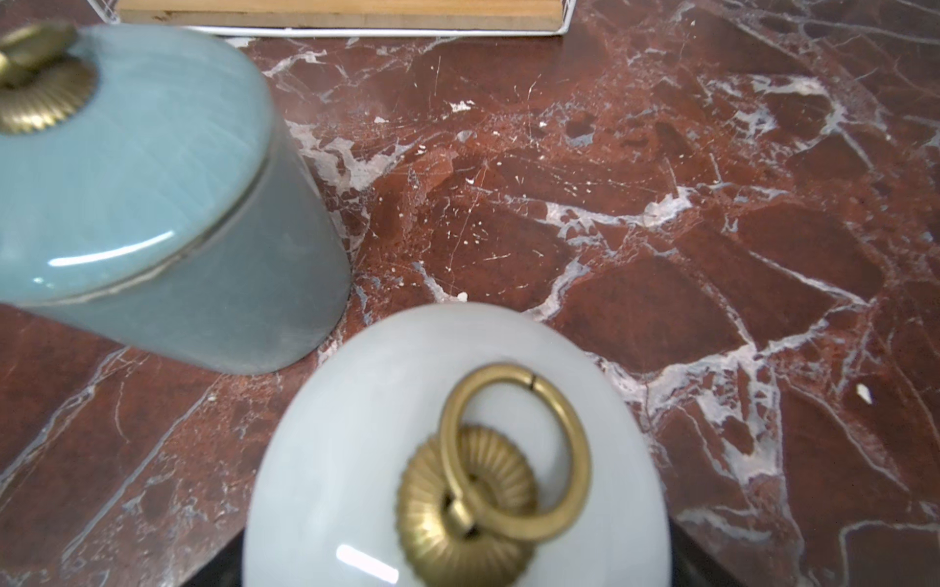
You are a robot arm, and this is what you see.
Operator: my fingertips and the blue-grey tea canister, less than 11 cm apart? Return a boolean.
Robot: True
